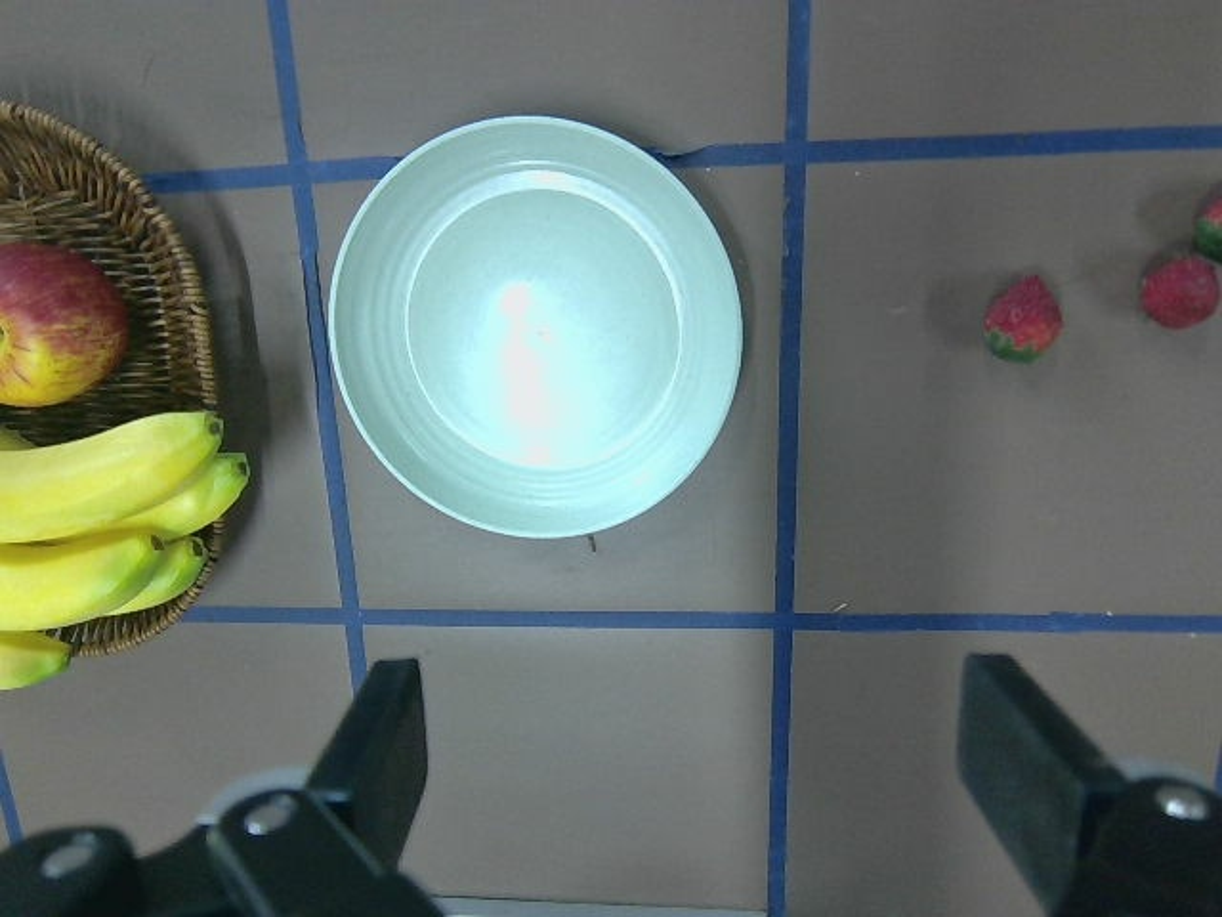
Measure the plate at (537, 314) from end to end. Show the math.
True span: about 19.7 cm
Endpoints: (535, 117), (535, 535)
Span in the image = 535 - 117 = 418 px
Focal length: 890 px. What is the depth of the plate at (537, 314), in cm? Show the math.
Distance = focal length * true span / span in the image = 890 * 19.7 / 418 = 41.9 cm
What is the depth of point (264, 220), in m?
0.440
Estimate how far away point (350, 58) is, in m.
0.416
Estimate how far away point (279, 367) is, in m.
0.461
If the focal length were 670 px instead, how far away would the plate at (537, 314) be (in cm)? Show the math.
Distance = focal length * true span / span in the image = 670 * 19.7 / 418 = 31.6 cm
